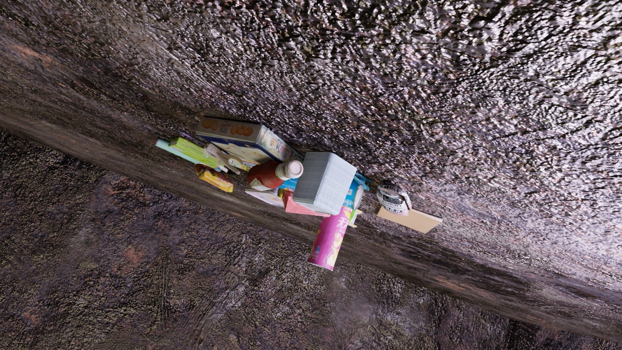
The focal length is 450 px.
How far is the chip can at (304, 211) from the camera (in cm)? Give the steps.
Edge pixels: (281, 189), (324, 217)
Actual size across the view ≈ 14.2 cm
Size in pixels = √((324 - 281)² + (217 - 189)²) = 51 px
Depth = focal length × actual size / size in pixels = 450 × 14.2 / 51 = 125.3 cm
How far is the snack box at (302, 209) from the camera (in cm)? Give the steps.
Edge pixels: (283, 189), (326, 216)
Actual size across the view ≈ 13.0 cm
Size in pixels = √((326 - 283)² + (216 - 189)²) = 51 px
Depth = focal length × actual size / size in pixels = 450 × 13.0 / 51 = 114.7 cm
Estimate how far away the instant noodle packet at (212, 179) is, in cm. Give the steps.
Edge pixels: (194, 166), (233, 186)
Actual size across the view ≈ 14.8 cm
Size in pixels = √((233 - 194)² + (186 - 166)²) = 44 px
Depth = focal length × actual size / size in pixels = 450 × 14.8 / 44 = 151.4 cm
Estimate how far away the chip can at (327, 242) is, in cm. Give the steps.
Edge pixels: (341, 206), (321, 267)
Actual size across the view ≈ 16.5 cm
Size in pixels = √((341 - 321)² + (267 - 206)²) = 64 px
Depth = focal length × actual size / size in pixels = 450 × 16.5 / 64 = 116.0 cm
